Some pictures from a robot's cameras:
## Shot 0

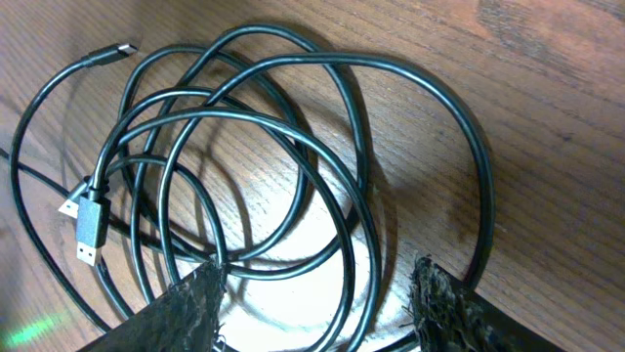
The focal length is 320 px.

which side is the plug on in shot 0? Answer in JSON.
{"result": "left"}

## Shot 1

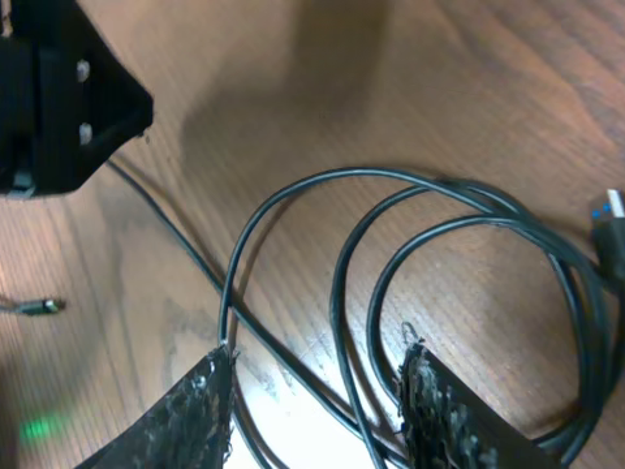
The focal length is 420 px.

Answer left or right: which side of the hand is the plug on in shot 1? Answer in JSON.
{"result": "right"}

